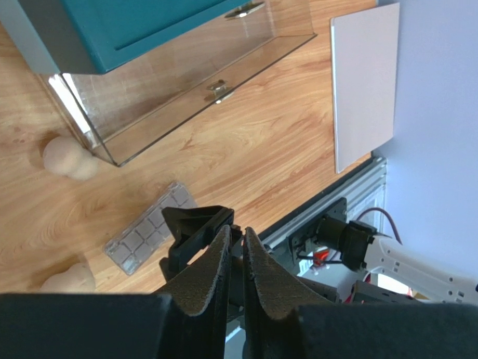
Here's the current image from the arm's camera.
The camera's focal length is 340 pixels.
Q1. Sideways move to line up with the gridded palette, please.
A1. 133 millimetres to the left

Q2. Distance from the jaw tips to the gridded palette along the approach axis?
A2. around 130 millimetres

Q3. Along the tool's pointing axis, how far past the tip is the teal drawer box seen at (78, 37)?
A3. around 105 millimetres

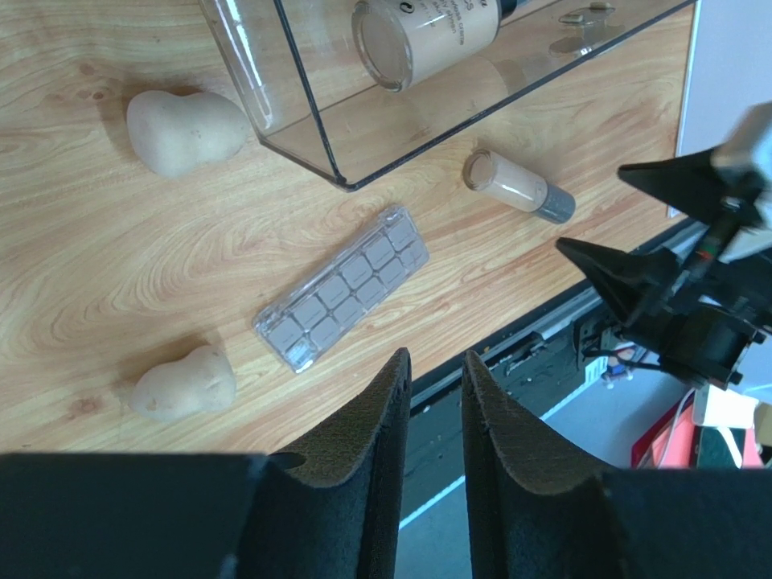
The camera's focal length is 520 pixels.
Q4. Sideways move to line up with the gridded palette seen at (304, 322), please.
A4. 89 millimetres to the left

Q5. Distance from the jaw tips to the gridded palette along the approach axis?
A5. around 125 millimetres

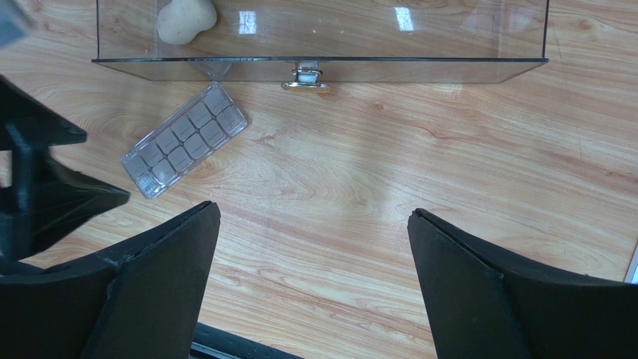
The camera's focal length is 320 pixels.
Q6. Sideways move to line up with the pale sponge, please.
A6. 108 millimetres to the left

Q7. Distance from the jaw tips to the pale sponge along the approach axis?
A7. around 195 millimetres

